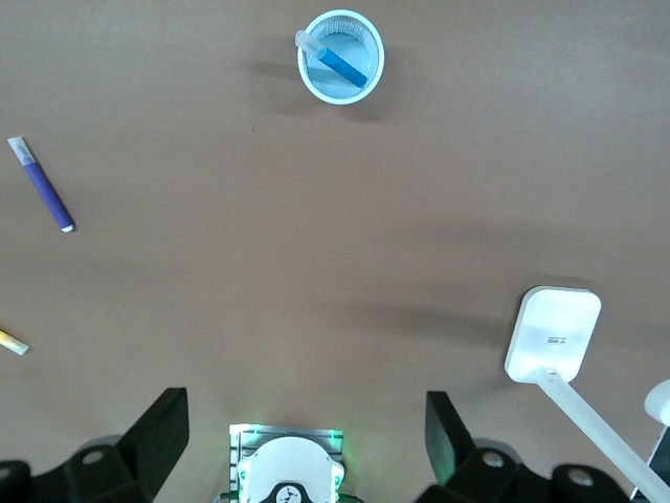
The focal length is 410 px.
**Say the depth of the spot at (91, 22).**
48.4 cm

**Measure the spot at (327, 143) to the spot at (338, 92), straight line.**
6.5 cm

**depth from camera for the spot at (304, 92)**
51.6 cm

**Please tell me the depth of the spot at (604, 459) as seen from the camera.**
73.2 cm

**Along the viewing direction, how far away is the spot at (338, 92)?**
50.3 cm

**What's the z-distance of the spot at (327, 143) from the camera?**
53.7 cm

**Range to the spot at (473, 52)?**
50.4 cm

